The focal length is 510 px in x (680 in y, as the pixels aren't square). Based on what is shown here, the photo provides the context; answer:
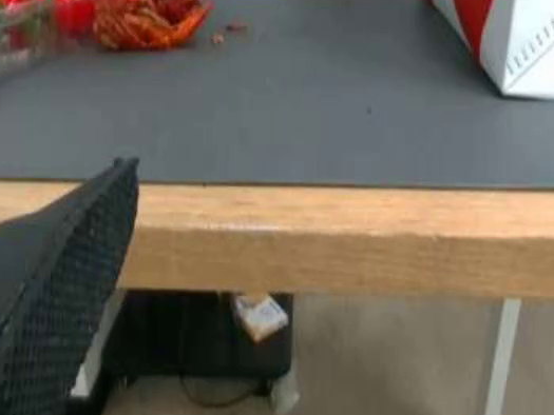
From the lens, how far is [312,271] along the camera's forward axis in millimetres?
199

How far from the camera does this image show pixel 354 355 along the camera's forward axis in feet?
4.284

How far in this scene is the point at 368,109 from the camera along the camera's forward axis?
0.281 m

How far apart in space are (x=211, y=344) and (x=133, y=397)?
0.198m

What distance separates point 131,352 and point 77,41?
0.939 meters

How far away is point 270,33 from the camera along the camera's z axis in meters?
0.414

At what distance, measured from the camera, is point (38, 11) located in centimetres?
33.3

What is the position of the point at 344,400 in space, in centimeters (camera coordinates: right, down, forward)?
(16.0, 33.4, 120.8)

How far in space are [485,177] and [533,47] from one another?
99mm

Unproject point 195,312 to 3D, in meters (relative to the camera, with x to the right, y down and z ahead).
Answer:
(-0.199, 0.195, 1.323)

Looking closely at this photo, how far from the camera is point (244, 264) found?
0.660 ft

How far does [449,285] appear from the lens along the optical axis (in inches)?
7.70

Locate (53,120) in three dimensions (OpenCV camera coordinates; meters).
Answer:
(-0.119, -0.035, 0.281)

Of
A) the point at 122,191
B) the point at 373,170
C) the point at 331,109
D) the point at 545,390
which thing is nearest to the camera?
the point at 122,191

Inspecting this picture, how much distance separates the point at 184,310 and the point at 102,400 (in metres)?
0.239

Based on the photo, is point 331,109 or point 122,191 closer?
point 122,191

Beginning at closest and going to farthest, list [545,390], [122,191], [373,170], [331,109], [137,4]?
[122,191], [373,170], [331,109], [137,4], [545,390]

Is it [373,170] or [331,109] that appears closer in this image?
[373,170]

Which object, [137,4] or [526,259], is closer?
[526,259]

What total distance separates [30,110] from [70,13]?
97 millimetres

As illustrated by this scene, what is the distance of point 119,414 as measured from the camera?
120.3 centimetres

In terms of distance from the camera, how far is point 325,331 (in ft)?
4.501

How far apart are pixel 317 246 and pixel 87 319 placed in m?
0.112
